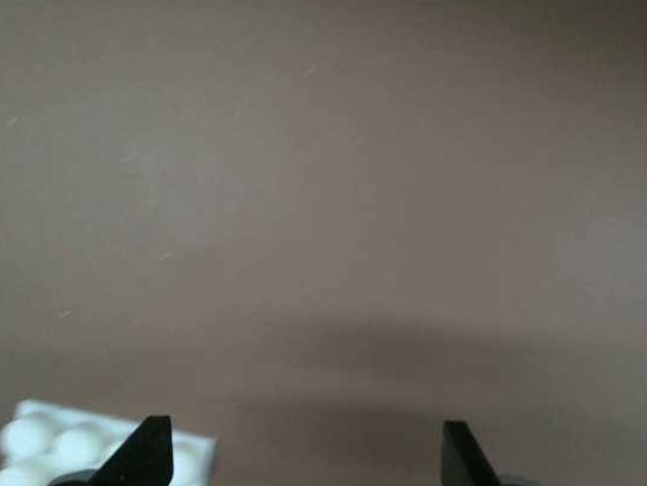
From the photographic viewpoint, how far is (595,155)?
317 mm

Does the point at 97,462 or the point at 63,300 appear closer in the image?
the point at 97,462

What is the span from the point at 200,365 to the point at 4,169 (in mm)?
187

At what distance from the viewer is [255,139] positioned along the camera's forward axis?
31.9 cm

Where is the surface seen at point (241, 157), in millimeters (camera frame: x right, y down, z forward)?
(-55, -58, 318)

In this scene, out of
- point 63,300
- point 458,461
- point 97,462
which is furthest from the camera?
point 63,300

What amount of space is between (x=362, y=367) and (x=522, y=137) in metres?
0.19

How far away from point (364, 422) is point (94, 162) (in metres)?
0.26

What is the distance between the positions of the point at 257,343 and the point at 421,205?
0.15 m

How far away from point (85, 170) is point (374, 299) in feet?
0.70

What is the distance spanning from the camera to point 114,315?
12.38 inches

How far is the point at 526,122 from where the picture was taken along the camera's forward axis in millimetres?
318

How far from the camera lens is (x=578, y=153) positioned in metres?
0.32

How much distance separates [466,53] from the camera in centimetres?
32.0

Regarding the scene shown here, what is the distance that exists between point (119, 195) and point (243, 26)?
14.3cm

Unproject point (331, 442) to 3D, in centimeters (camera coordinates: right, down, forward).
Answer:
(0.6, 13.7, 31.0)

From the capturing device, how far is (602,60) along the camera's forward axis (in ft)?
1.05

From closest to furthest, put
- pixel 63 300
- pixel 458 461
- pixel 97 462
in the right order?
pixel 458 461
pixel 97 462
pixel 63 300

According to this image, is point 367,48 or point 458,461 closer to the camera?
point 458,461

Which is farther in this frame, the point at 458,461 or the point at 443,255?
the point at 443,255

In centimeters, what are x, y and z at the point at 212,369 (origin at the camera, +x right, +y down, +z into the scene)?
(-7.5, 8.6, 31.2)

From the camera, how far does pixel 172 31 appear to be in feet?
1.06

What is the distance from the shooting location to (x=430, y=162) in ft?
1.04
